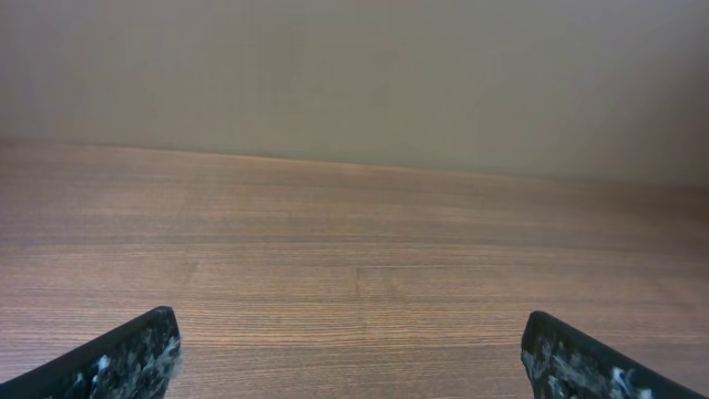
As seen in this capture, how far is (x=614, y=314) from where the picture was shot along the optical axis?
15.04 inches

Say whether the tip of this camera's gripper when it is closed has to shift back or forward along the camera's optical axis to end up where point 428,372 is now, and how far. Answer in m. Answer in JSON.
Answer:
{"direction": "forward", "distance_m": 0.193}

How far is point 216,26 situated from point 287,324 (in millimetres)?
438

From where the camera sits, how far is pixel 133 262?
1.146 feet

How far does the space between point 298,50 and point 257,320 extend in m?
0.411

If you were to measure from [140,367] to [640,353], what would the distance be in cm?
42.6

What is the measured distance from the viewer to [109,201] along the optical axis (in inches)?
16.98

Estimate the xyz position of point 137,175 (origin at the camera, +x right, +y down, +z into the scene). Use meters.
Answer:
(-0.300, -0.034, 0.492)

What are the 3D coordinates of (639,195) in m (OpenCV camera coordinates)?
(0.555, -0.010, 0.692)

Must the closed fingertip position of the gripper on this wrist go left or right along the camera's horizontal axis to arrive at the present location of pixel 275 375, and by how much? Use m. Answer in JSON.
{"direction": "left", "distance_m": 0.059}

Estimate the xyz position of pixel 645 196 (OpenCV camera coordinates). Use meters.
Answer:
(0.565, -0.007, 0.691)

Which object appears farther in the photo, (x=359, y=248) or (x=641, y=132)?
(x=641, y=132)

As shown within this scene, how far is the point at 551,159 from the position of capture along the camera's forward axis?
0.702 meters

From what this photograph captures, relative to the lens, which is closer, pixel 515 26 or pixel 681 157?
pixel 515 26

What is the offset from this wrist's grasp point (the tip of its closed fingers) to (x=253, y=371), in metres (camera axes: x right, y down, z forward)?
(-0.076, 0.095, 0.173)

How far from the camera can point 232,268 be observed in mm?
361

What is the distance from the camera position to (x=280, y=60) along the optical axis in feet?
1.813

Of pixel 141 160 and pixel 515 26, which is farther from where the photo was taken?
pixel 515 26

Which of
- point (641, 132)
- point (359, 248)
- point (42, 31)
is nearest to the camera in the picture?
point (359, 248)

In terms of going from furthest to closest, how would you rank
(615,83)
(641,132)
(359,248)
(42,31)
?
(641,132) → (615,83) → (42,31) → (359,248)

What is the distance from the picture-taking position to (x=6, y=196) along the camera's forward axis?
1.342 feet

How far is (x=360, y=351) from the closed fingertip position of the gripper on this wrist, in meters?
0.222

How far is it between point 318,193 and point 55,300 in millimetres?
313

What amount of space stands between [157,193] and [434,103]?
0.452 meters

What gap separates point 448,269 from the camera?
16.06 inches

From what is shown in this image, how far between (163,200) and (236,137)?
0.626 feet

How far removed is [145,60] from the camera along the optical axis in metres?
0.526
